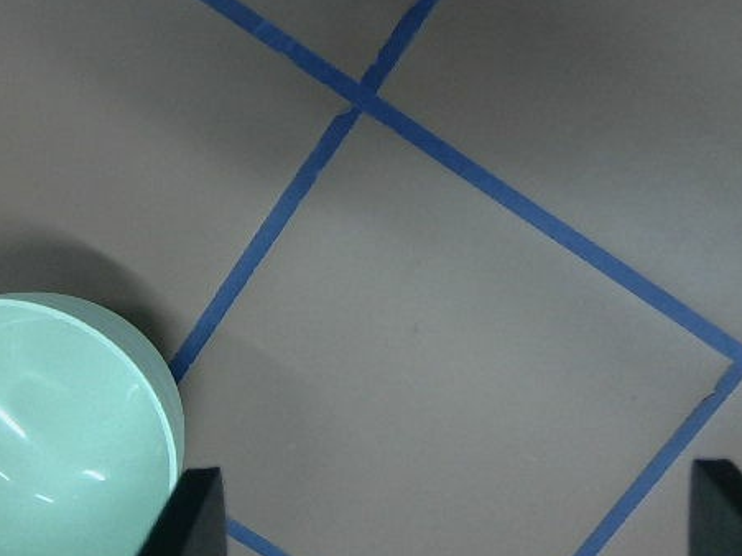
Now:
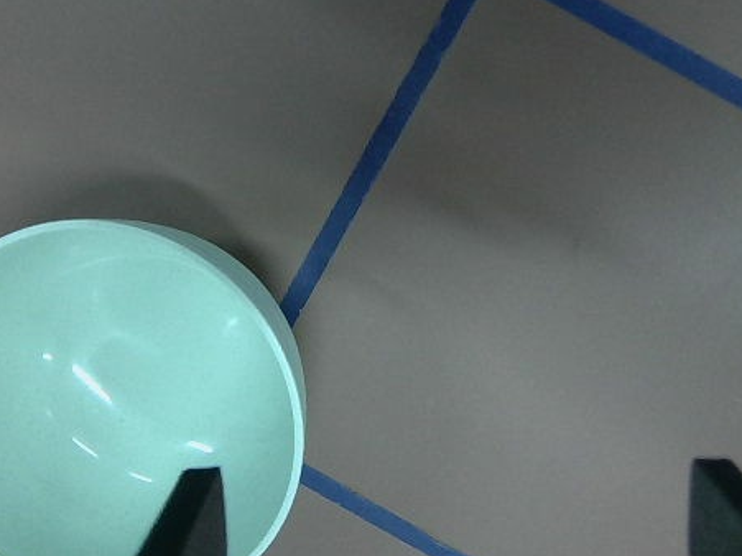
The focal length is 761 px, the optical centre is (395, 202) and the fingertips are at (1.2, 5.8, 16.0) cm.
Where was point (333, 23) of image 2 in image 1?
[230, 141]
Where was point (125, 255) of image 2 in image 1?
[39, 318]
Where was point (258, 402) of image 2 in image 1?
[147, 439]
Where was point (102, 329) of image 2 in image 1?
[19, 374]
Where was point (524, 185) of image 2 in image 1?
[376, 281]
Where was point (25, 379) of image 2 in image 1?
out of view
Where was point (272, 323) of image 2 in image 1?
[155, 384]
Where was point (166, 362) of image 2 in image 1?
[73, 402]
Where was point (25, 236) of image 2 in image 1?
out of view
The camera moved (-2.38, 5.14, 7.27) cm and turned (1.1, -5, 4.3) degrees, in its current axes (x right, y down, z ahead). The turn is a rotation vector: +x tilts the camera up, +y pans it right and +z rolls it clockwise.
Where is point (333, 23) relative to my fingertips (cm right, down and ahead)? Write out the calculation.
In image 1: (230, 141)
Lens distortion: small
Without the rotation = (230, 141) rotated by (-1.1, 5, -4.3) degrees = (295, 166)
Shift in y = 166 - 23 = 143 px
Pixels from centre = 166 - 202 = -36 px
Depth = (focal length * move down - pixels from centre * move ahead) / shift = (761 * 5.14 - (-36) * 7.27) / 143 = (3911.54 - (-261.72)) / 143 = 4173.26 / 143 = 29.2 cm
Right of the camera = (x - centre x) * depth / focal length = (333 - 395) * 29.2 / 761 = -2.4 cm
Down from the camera = (y - centre y) * depth / focal length = (23 - 202) * 29.2 / 761 = -6.9 cm
From the fingertips = (right, down, depth) - fingertips = (-2.4, -6.9, 29.2) - (1.2, 5.8, 16.0) = (-3.6, -12.7, 13.2) cm
Between the fingers? no
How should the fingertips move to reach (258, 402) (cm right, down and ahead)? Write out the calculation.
In image 1: (147, 439)
Lens distortion: small
Without the rotation = (147, 439) rotated by (-1.1, 5, -4.3) degrees = (236, 465)
Shift in y = 465 - 402 = 63 px
Pixels from centre = 465 - 202 = 263 px
Depth = (focal length * move down - pixels from centre * move ahead) / shift = (761 * 5.14 - 263 * 7.27) / 63 = (3911.54 - 1912.01) / 63 = 1999.53 / 63 = 31.7 cm
Right of the camera = (x - centre x) * depth / focal length = (258 - 395) * 31.7 / 761 = -5.7 cm
Down from the camera = (y - centre y) * depth / focal length = (402 - 202) * 31.7 / 761 = 8.3 cm
From the fingertips = (right, down, depth) - fingertips = (-5.7, 8.3, 31.7) - (1.2, 5.8, 16.0) = (-6.9, 2.5, 15.7) cm
Between the fingers? no
